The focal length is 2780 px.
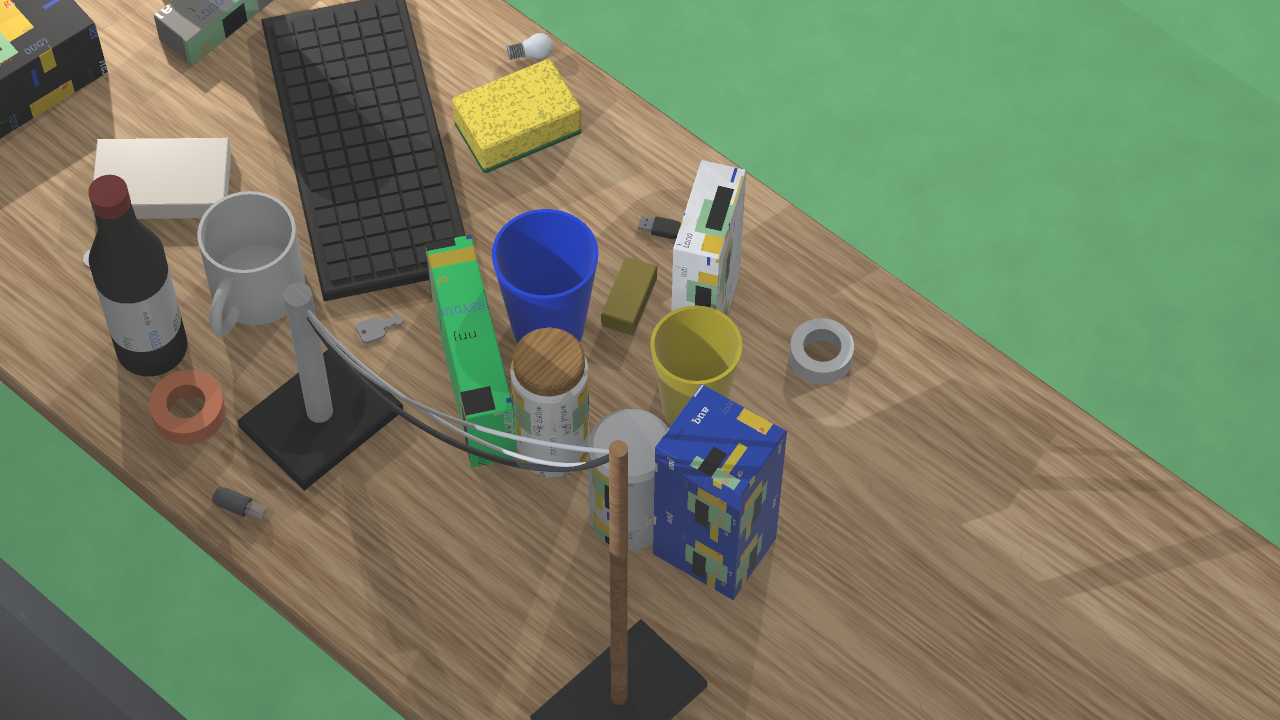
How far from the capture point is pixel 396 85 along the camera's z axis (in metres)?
2.458

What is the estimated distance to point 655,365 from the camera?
7.285 feet

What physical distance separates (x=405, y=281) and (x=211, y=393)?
0.194 metres

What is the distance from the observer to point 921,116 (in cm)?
323.7

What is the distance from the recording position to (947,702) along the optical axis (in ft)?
7.132

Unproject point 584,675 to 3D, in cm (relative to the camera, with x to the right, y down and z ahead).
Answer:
(-4.3, 24.6, 216.8)

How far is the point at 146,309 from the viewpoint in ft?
7.333

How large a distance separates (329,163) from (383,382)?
36.6cm

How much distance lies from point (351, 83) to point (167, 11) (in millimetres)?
177

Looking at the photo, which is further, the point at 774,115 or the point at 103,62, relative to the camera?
the point at 774,115

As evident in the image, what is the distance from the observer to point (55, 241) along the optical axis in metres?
2.389

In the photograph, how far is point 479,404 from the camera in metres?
2.215

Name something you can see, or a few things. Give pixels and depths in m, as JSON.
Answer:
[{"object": "mug", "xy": [249, 259], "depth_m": 2.376}, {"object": "plug", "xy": [239, 504], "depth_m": 2.245}]

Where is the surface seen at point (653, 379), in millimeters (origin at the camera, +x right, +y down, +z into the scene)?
(11, 16, 2322)

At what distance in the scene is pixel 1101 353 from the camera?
10.085 ft

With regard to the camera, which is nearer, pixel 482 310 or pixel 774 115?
pixel 482 310

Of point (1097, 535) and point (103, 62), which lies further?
point (103, 62)

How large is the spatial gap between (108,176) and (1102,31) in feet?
4.996
